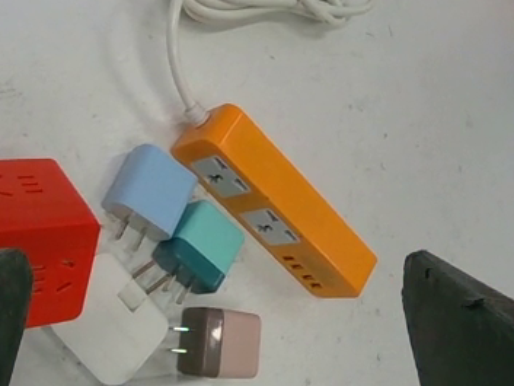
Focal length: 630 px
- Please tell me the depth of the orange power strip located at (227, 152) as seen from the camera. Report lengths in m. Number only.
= 0.381
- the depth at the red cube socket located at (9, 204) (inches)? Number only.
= 10.8
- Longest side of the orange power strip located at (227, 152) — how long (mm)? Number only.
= 154
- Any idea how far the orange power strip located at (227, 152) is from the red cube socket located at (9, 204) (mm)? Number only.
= 144
